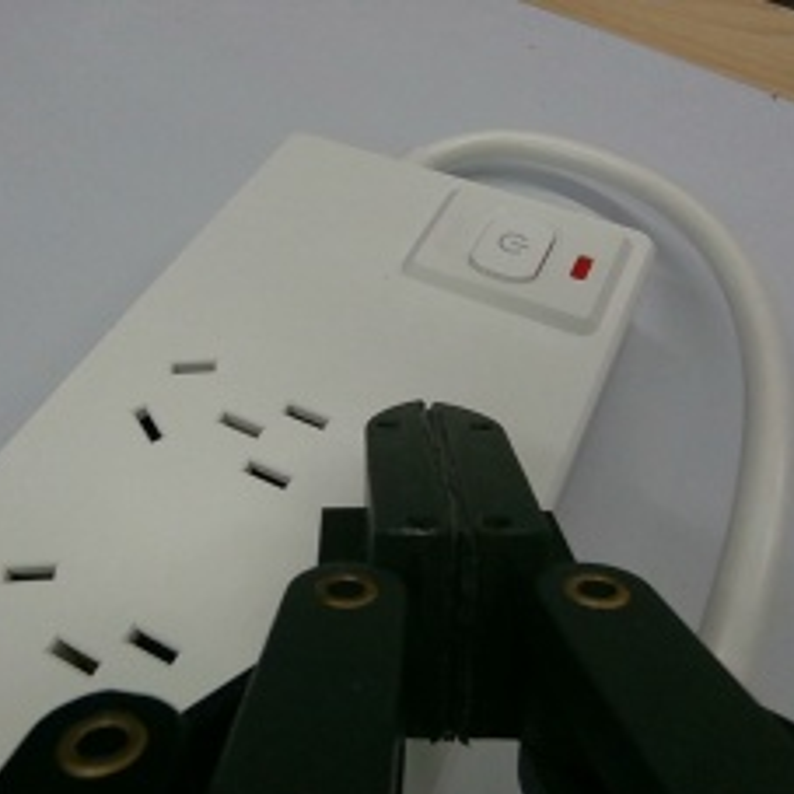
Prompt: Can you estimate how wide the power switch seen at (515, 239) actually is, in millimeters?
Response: Looks like 12 mm.

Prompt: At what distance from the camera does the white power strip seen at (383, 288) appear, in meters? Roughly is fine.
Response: Roughly 0.14 m.

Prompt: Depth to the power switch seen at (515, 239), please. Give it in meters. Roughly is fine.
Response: 0.15 m, roughly.

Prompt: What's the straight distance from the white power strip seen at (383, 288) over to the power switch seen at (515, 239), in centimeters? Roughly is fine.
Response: 3 cm or so.

